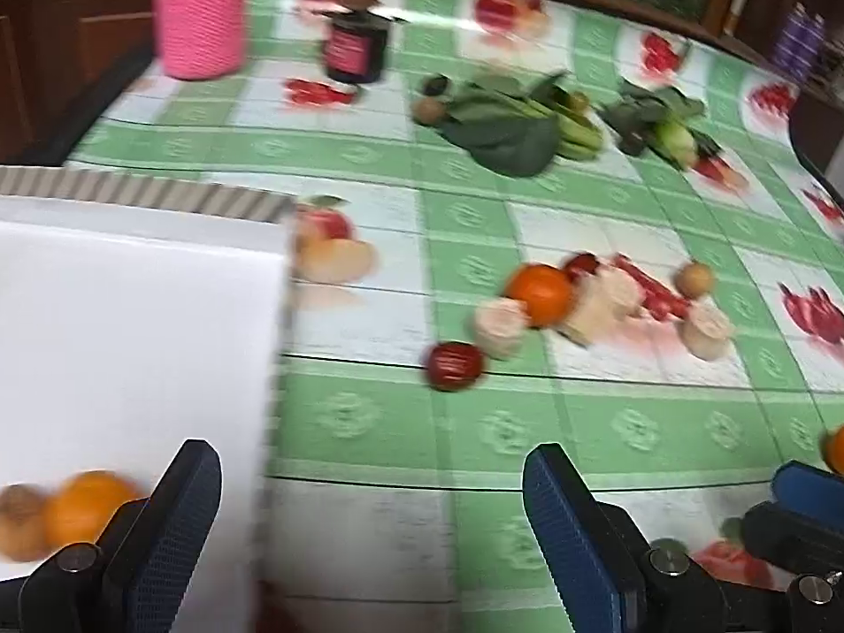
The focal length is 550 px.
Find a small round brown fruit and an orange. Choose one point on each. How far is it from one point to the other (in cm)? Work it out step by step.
Small round brown fruit: at (15, 527), depth: about 14.0 cm
Orange: at (546, 292), depth: about 25.7 cm
Offset in the image plane: about 21.6 cm
Depth offset = 25.7 - 14.0 = 11.7 cm
Total distance = sqrt(offset in the image plane^2 + depth offset^2) = sqrt(21.6^2 + 11.7^2) = 24.6 cm
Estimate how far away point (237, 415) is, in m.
0.212
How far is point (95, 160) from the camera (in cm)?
32.8
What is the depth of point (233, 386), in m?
0.222
